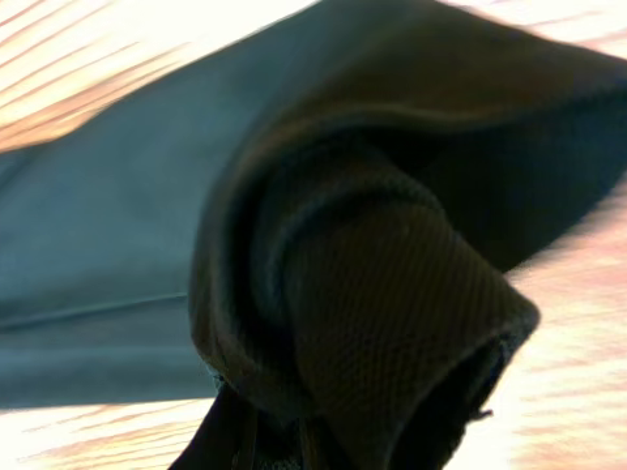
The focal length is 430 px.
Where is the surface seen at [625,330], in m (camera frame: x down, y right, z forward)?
(0.041, 0.134, 0.194)

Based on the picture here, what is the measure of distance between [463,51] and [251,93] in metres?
0.079

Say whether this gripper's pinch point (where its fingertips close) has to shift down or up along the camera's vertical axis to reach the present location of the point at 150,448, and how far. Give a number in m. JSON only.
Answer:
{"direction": "down", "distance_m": 0.107}

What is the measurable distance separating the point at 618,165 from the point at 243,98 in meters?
0.144

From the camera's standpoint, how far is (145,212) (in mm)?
193

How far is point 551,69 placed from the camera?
149 millimetres

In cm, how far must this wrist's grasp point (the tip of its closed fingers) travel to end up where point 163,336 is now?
15.0

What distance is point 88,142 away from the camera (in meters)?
0.186

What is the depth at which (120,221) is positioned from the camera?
0.198 metres

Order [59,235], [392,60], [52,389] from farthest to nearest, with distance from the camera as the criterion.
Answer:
1. [52,389]
2. [59,235]
3. [392,60]

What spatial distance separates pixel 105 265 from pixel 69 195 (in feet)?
0.130

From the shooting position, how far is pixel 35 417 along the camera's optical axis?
0.906 feet

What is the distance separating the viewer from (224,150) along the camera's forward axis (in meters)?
0.176

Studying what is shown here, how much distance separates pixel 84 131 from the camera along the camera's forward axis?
18.5cm

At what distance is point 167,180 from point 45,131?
68 mm

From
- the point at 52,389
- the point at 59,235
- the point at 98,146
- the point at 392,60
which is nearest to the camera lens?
the point at 392,60

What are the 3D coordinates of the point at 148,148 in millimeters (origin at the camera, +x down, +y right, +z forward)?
(-39, -74, 183)

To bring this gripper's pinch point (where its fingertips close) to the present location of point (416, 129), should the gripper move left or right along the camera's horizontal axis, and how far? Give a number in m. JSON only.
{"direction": "right", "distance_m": 0.044}

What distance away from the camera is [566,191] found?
0.558ft

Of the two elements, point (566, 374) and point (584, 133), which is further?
point (566, 374)

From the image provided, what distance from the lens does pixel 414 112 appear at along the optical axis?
15.0cm

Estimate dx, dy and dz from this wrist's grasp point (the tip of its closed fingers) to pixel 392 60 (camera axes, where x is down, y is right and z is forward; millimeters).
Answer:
(-97, 36, 59)

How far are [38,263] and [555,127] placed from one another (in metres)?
0.245

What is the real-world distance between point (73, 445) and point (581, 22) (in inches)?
14.36

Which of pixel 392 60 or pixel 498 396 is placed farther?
pixel 498 396

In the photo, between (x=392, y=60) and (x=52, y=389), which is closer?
(x=392, y=60)

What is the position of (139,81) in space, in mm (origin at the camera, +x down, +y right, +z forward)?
(-66, -75, 176)
